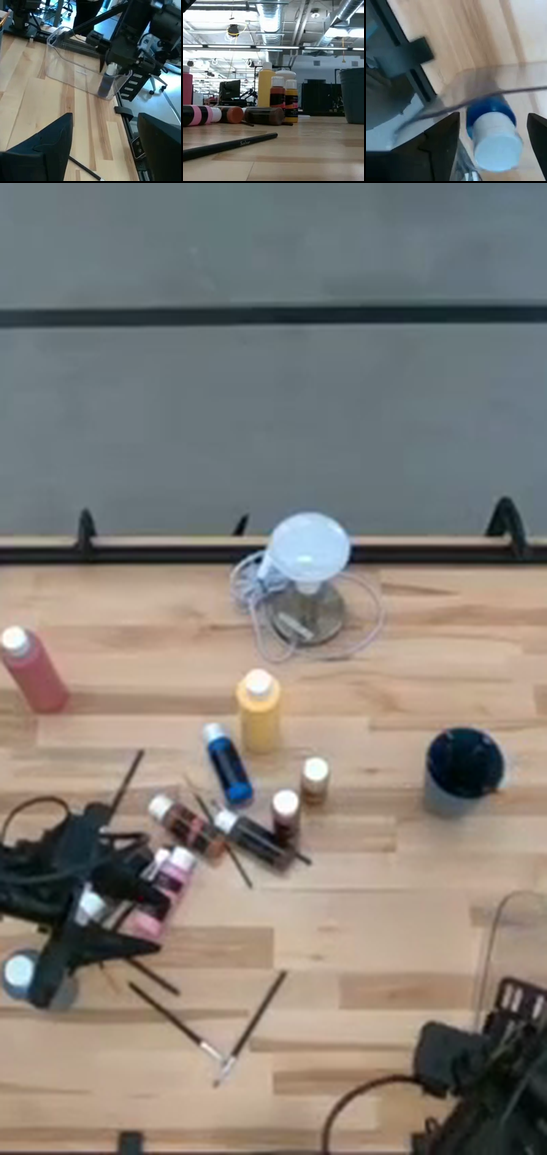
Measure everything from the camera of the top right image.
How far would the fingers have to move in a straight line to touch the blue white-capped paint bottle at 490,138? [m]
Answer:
0.032
